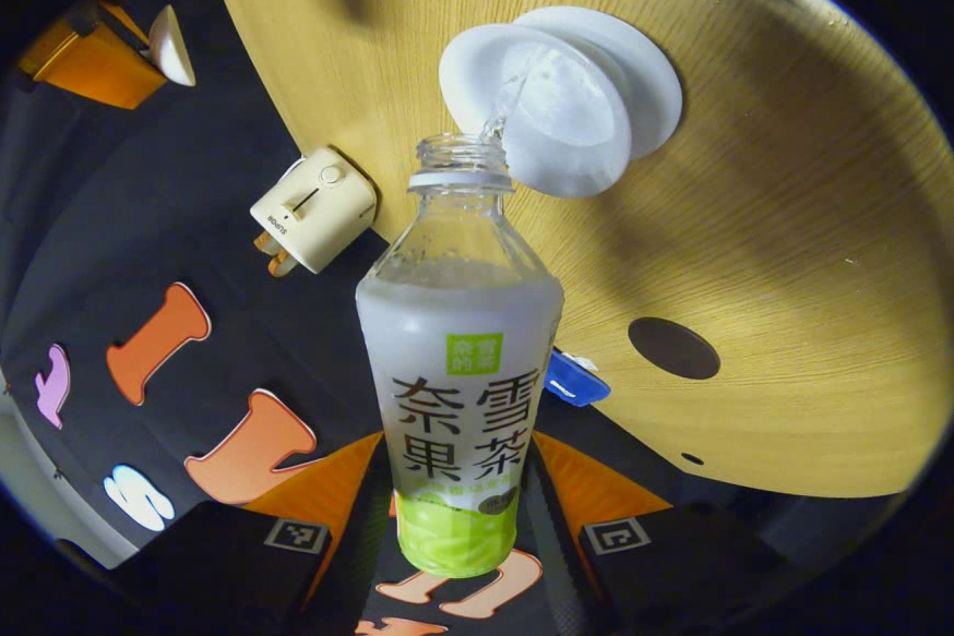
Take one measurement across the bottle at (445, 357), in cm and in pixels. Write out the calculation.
True span ≈ 4.9 cm
Edges: (373, 370), (552, 339)
Span in the image = √((552 - 373)² + (370 - 339)²) = 182 px
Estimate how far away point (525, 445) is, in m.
0.10
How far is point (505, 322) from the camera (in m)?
0.08
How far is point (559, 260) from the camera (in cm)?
30.9
